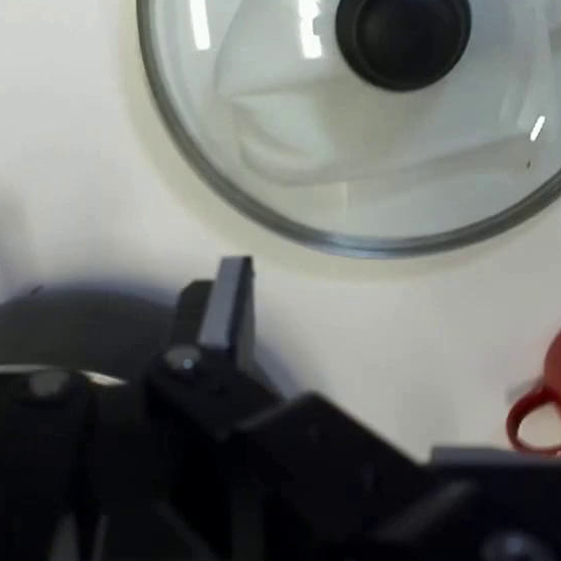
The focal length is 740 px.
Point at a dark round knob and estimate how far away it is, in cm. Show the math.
Position in the image: (406, 7)
Edges: (337, 23), (470, 23)
Apparent span = 470 − 337 = 133 px
Real span ≈ 6.1 cm
Depth = focal length × real span / apparent span = 740 × 6.1 / 133 = 33.9 cm
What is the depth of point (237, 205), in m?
0.40
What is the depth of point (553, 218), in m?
0.40
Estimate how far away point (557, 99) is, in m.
0.37
